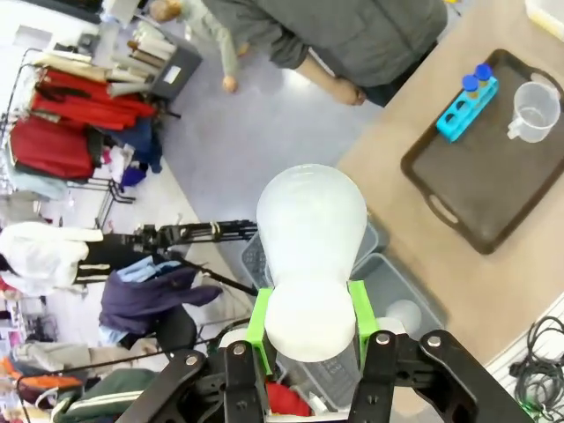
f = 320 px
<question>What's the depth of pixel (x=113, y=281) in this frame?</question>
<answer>177.8 centimetres</answer>
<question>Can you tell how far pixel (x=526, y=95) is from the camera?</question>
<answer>47.1 centimetres</answer>
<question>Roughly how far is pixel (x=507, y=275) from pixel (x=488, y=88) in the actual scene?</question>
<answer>39.1 centimetres</answer>
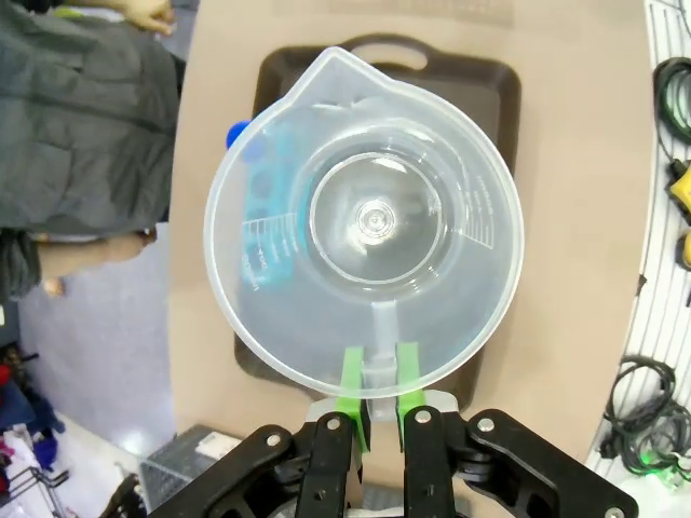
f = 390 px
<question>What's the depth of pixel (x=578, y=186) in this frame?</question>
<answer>37.4 centimetres</answer>
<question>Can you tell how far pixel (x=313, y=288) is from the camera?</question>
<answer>16.7 centimetres</answer>
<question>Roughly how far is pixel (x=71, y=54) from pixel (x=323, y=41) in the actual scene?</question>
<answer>32.0 centimetres</answer>
